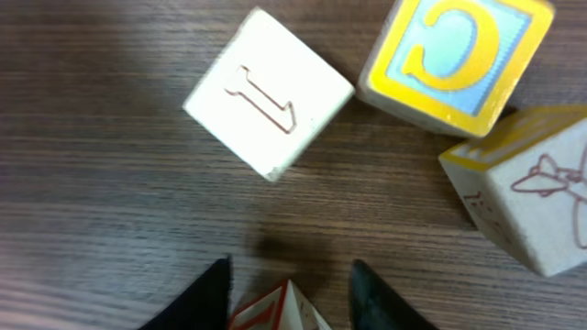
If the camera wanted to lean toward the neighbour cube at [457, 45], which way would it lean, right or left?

right

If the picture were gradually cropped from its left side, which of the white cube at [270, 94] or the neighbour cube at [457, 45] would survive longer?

the neighbour cube

